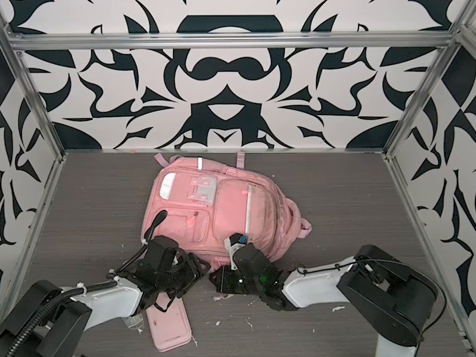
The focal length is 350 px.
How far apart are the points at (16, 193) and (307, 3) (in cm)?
96.0
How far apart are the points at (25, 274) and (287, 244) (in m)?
0.732
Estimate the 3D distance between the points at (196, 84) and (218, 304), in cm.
65.0
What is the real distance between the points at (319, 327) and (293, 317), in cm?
6.4
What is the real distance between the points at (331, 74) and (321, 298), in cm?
72.1
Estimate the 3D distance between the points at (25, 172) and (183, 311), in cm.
65.5
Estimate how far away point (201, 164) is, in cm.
113.2
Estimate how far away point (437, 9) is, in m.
0.912
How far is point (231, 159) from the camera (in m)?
1.208
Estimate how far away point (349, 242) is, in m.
1.019
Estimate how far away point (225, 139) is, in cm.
125.9
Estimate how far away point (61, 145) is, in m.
1.262
